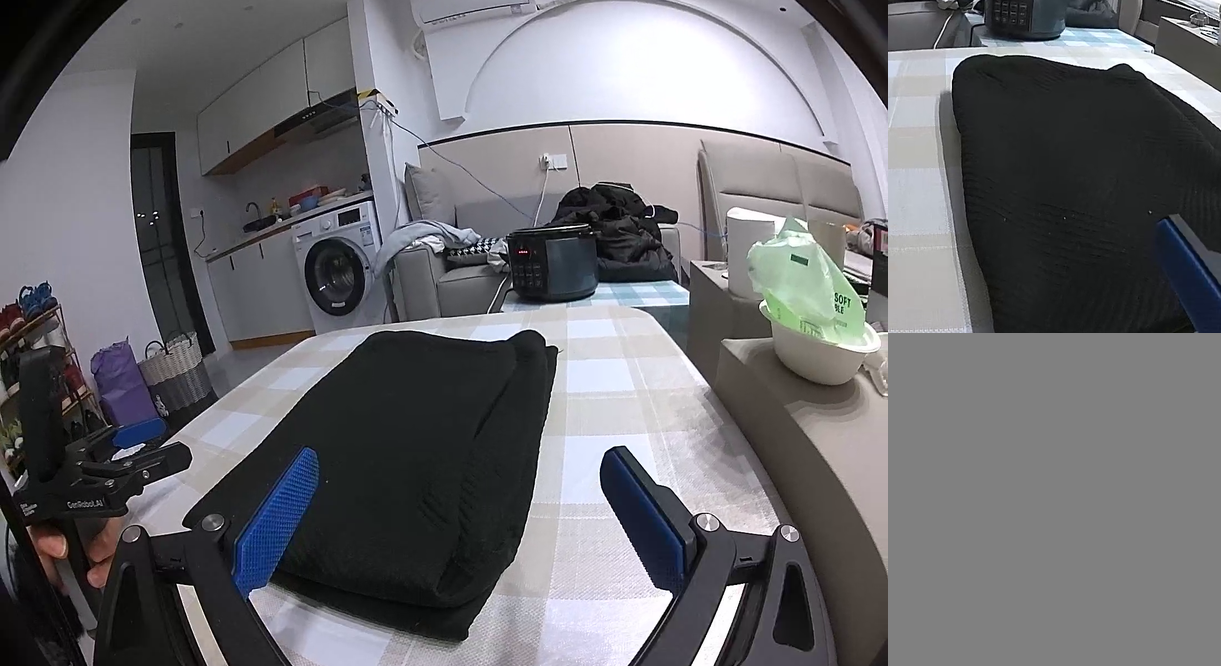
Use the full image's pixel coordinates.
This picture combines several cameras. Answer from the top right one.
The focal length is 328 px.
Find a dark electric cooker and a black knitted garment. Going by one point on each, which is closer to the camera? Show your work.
Dark electric cooker: at (1025, 4), depth: about 99.4 cm
Black knitted garment: at (1094, 195), depth: about 24.3 cm
Compare the depths: 24.3 < 99.4
Closer to the camera: black knitted garment
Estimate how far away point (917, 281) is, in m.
0.181
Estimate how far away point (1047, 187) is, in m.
0.249
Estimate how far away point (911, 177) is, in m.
0.272
